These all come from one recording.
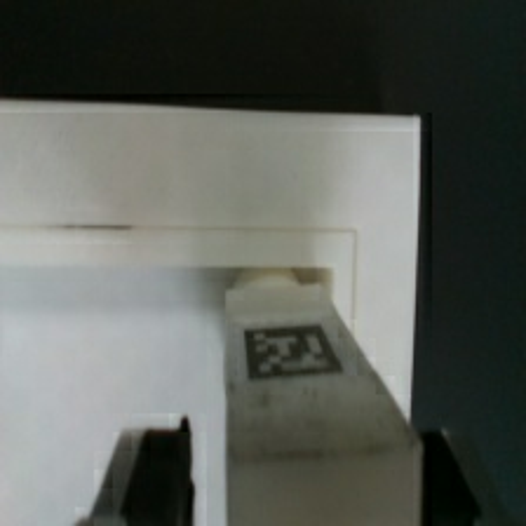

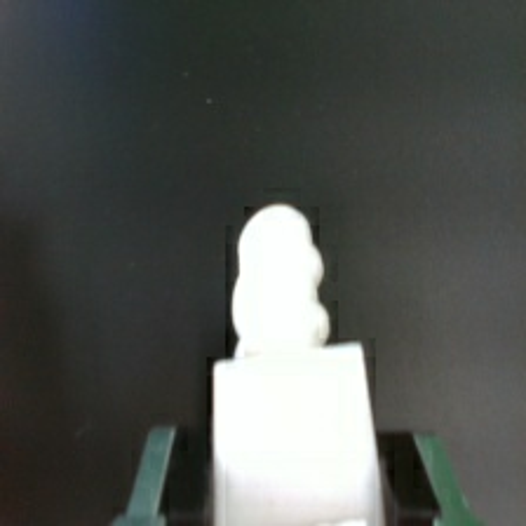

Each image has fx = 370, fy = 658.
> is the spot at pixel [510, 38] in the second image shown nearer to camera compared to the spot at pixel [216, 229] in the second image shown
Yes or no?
no
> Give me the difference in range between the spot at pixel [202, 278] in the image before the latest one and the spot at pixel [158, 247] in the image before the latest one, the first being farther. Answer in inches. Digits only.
1.1
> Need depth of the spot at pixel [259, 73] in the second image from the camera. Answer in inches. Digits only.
5.8
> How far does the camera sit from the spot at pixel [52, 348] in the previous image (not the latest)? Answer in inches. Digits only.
5.4
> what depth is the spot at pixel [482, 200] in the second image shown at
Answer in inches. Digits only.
5.0
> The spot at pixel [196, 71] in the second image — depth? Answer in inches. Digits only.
5.9
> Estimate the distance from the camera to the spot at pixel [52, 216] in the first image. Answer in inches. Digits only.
4.3
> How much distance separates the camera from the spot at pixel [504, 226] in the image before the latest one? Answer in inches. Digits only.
6.1
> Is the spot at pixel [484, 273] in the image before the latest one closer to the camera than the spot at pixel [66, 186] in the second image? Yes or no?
no
